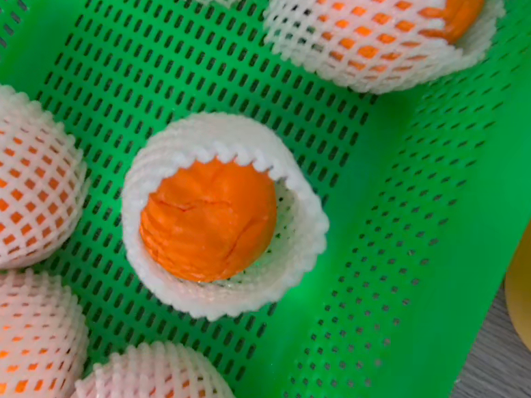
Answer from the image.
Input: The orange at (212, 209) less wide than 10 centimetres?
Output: yes
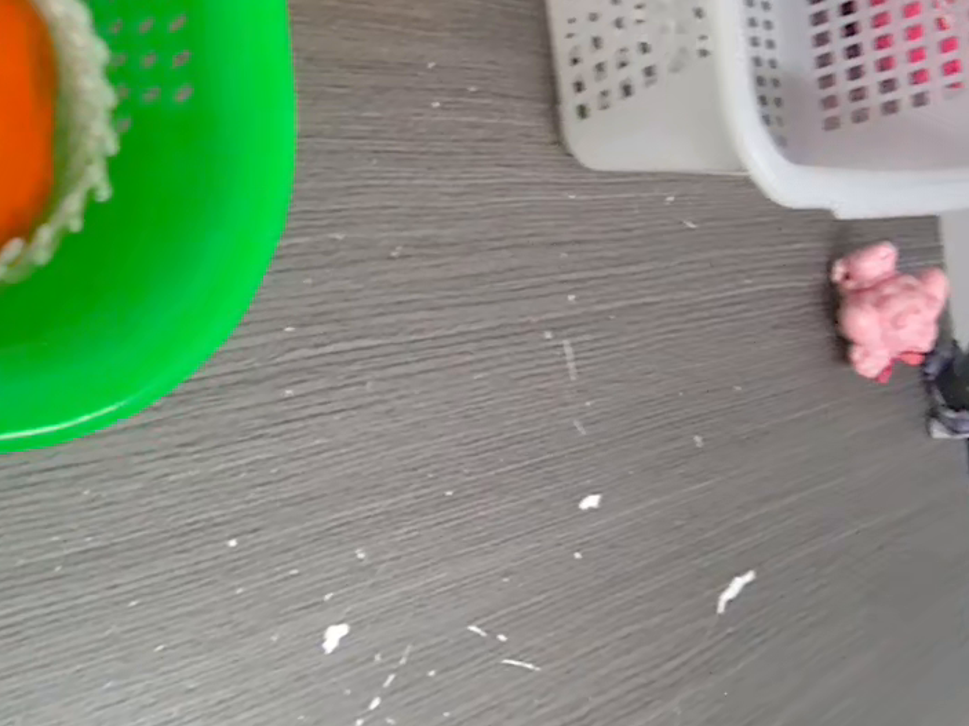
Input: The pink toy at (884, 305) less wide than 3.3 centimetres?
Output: no
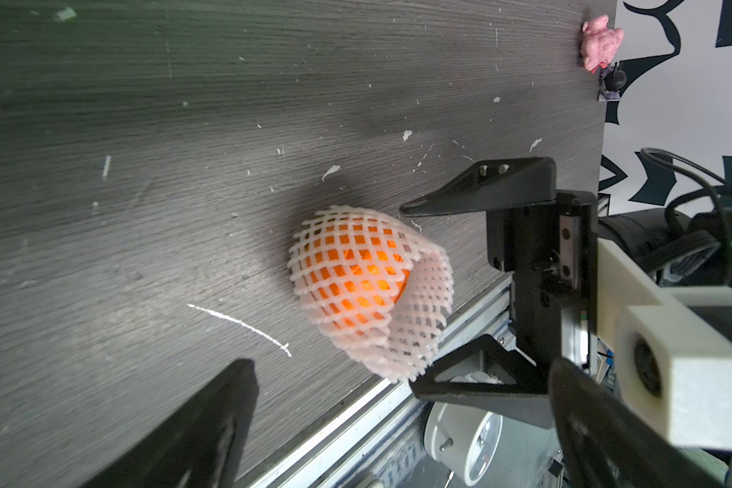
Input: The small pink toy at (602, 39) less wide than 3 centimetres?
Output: no
